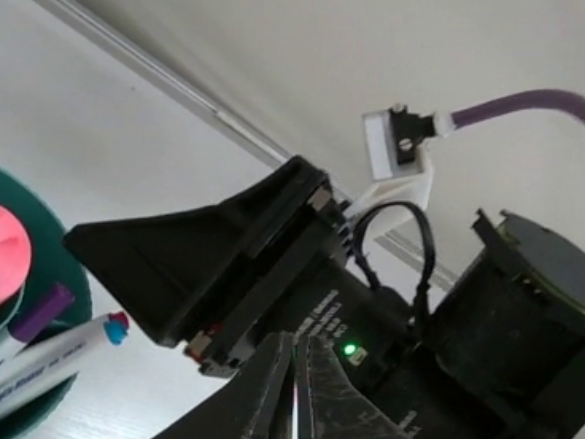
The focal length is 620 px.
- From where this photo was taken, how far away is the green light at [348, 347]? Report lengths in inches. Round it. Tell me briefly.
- 10 inches or so.
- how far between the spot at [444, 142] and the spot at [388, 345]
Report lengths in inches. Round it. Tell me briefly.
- Roughly 16 inches.
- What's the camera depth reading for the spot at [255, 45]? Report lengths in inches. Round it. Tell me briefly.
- It's 22 inches away.
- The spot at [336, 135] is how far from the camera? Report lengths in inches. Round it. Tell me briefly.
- 25 inches, roughly.
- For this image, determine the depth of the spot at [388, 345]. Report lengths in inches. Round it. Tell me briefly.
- The camera is 10 inches from the spot at [388, 345].
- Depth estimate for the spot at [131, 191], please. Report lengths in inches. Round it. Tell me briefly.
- The depth is 19 inches.
